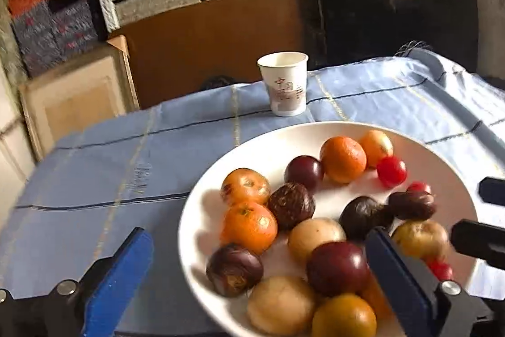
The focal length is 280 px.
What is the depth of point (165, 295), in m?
0.200
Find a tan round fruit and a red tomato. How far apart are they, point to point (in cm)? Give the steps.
Tan round fruit: pixel (310, 233), depth ≈ 18.9 cm
Red tomato: pixel (390, 168), depth ≈ 24.0 cm
Gap in the image plane ≈ 9.8 cm
Depth gap = 24.0 - 18.9 = 5.1 cm
Distance = √(gap in the image plane² + depth gap²) = √(9.8² + 5.1²) = 11.0 cm
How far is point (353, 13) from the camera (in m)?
1.003
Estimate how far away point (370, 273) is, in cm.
15.0
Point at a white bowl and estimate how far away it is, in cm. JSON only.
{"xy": [268, 154], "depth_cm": 29.8}
